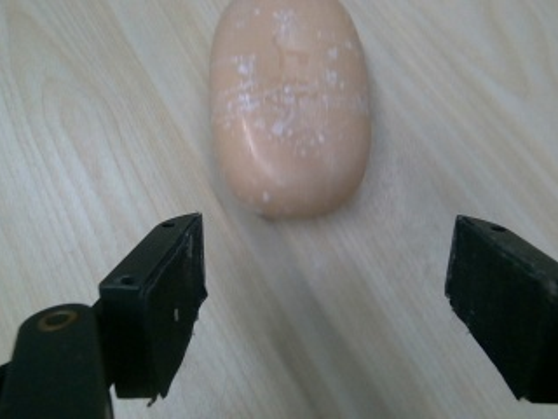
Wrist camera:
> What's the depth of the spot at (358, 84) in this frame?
About 0.133 m.
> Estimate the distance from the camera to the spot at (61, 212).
About 0.147 m.
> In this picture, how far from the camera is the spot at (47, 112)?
About 0.155 m.
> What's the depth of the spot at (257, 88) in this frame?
About 0.128 m.
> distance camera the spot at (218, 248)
About 0.143 m.
